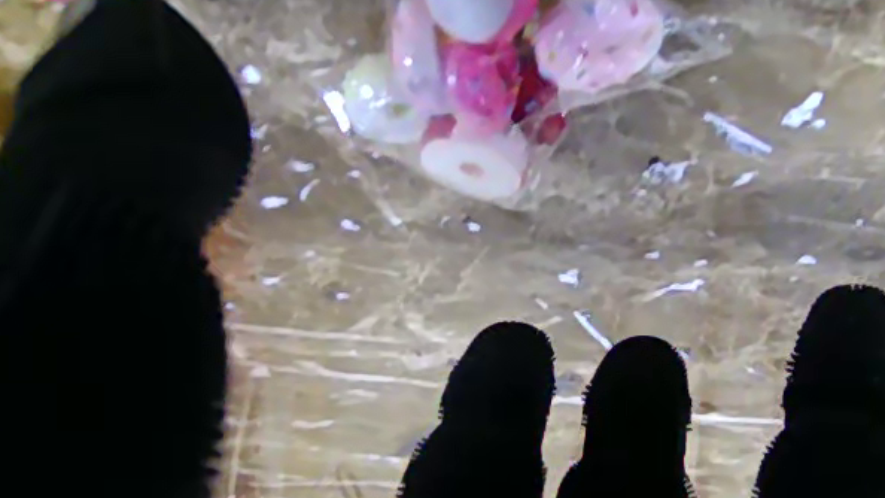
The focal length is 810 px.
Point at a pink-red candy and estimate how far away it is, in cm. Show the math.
Position in the image: (602, 30)
Endpoints: (538, 64), (663, 13)
Span in the image = √((663 − 538)² + (64 − 13)²) = 135 px
Real span ≈ 2.5 cm
Depth = focal length × real span / span in the image = 810 × 2.5 / 135 = 15.0 cm
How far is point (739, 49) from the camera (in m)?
0.149
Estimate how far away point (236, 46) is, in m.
0.163
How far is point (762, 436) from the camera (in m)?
0.343
